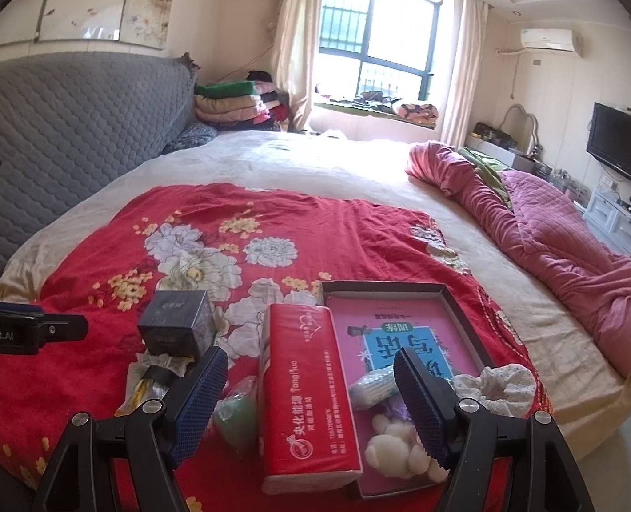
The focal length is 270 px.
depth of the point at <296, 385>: 8.1 inches.
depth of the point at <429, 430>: 2.8 inches.
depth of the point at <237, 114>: 67.1 inches.
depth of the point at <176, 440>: 2.3 inches.
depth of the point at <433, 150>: 41.3 inches.
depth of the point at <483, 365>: 12.5 inches.
